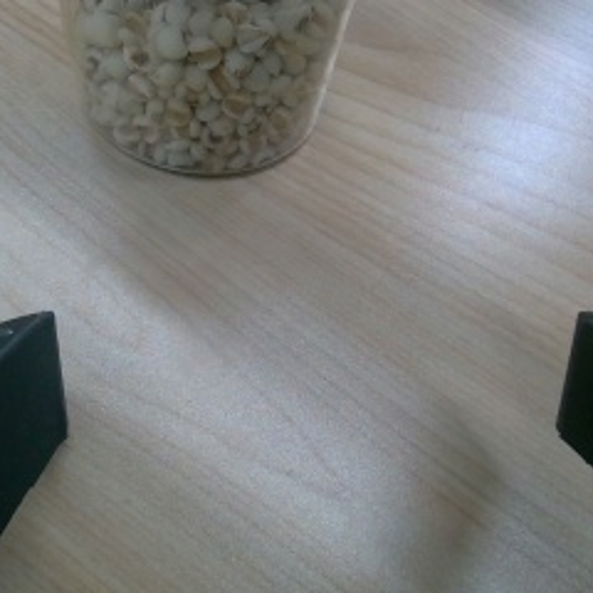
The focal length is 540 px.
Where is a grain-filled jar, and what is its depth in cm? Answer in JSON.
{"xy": [206, 70], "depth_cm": 10.9}
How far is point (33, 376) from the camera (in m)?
0.08
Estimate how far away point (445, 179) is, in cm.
14.9
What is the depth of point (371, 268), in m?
0.13
